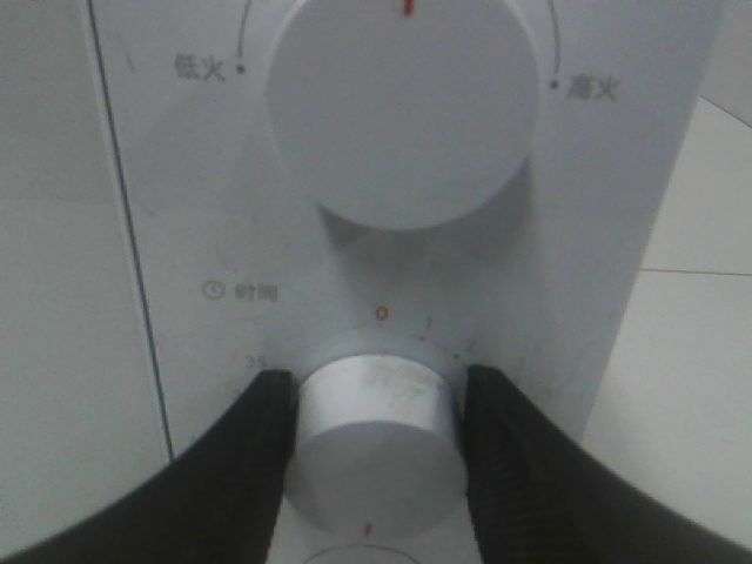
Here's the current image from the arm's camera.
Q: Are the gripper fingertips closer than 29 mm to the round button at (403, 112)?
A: no
